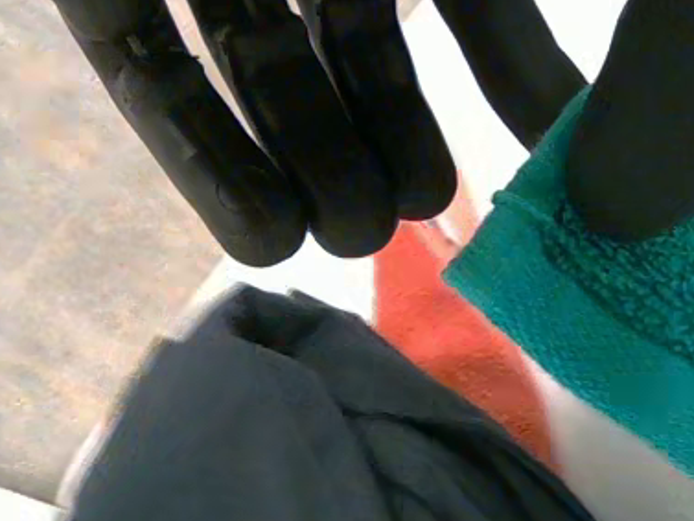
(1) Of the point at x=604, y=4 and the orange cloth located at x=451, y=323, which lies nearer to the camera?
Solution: The closer one is the orange cloth located at x=451, y=323.
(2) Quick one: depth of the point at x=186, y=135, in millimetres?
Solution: The camera is 118 mm from the point at x=186, y=135.
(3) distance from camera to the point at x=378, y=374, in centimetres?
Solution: 24.5 cm.
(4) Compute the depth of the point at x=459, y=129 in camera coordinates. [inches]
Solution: 18.0 in, roughly.
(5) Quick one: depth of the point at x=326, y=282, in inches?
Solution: Somewhere near 18.5 in.
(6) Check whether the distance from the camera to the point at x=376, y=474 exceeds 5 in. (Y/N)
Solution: Y
